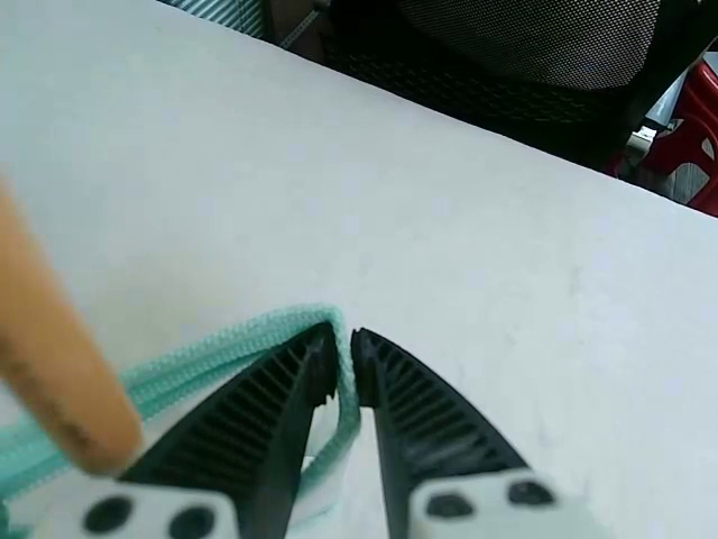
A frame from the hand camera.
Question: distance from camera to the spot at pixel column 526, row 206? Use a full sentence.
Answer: The camera sees the spot at pixel column 526, row 206 at a depth of 34.1 cm.

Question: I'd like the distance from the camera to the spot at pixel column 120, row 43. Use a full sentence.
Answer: The range from the camera to the spot at pixel column 120, row 43 is 36.0 cm.

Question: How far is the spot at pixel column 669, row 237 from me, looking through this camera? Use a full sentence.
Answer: The range from the camera to the spot at pixel column 669, row 237 is 34.1 cm.

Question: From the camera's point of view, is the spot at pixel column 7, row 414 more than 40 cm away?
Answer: no

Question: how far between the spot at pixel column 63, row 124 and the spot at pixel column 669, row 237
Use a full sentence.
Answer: The actual distance between the spot at pixel column 63, row 124 and the spot at pixel column 669, row 237 is close to 40.7 cm.

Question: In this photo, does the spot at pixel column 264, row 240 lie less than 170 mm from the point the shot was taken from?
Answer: no

